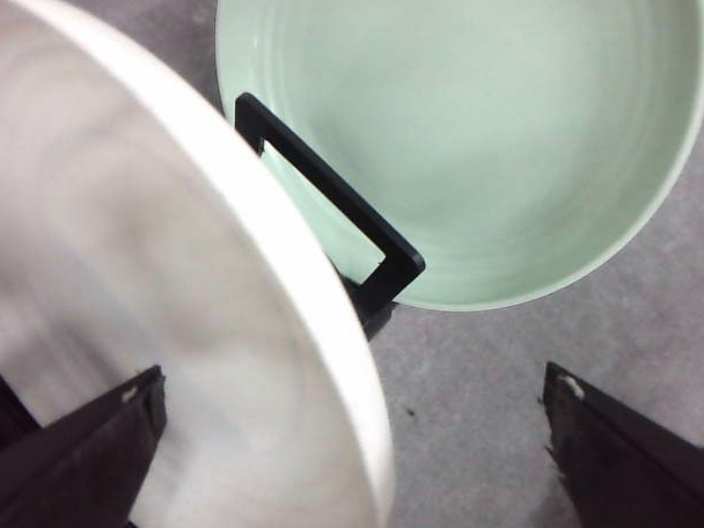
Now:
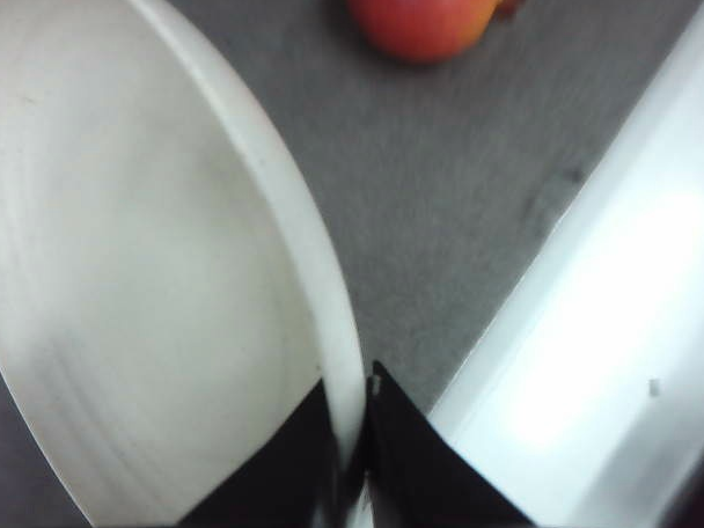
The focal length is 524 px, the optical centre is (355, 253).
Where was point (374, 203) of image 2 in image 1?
out of view
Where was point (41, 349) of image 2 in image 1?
out of view
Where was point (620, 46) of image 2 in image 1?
out of view
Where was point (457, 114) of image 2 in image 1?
out of view
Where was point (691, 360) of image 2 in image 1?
out of view
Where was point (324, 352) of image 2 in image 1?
moved
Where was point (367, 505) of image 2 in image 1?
moved
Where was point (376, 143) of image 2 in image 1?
out of view
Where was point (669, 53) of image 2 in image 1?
out of view
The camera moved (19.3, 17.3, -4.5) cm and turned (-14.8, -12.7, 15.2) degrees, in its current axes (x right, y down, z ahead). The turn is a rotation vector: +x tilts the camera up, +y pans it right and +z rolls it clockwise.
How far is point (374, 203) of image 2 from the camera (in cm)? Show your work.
In image 1: out of view, so can't triangulate
Depth ≈ 29.4 cm
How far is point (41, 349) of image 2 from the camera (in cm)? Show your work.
In image 1: out of view, so can't triangulate
Depth ≈ 21.0 cm
